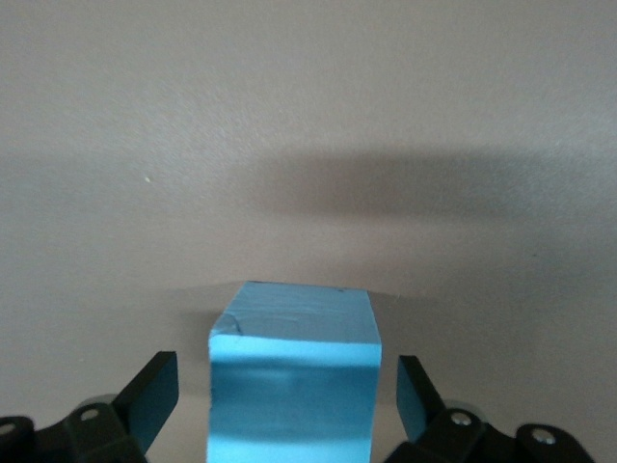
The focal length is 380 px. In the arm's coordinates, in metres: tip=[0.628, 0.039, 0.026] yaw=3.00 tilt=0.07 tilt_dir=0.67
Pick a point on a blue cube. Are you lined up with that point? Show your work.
Blue cube: at (293, 380)
Where the gripper would land: (288, 377)
Error right in the picture ≈ 0.006 m
Error up in the picture ≈ 0.019 m
Picture right, in the arm's axes = (cos(yaw), sin(yaw)) = (cos(3.00), sin(3.00)) = (-0.990, 0.141)
Picture up, in the arm's axes = (-sin(yaw), cos(yaw)) = (-0.141, -0.990)
Move = error right × picture right + error up × picture up = 0.006 × (-0.990, 0.141) + 0.019 × (-0.141, -0.990) = (-0.009, -0.018) m
Goal = tip + move = (0.628, 0.039) + (-0.009, -0.018) = (0.619, 0.021) m
Length of the move = √((-0.009)² + (-0.018)²) = 0.02012 m
Lined up (within 0.02 m)? 0.02012 ≥ 0.02, so no
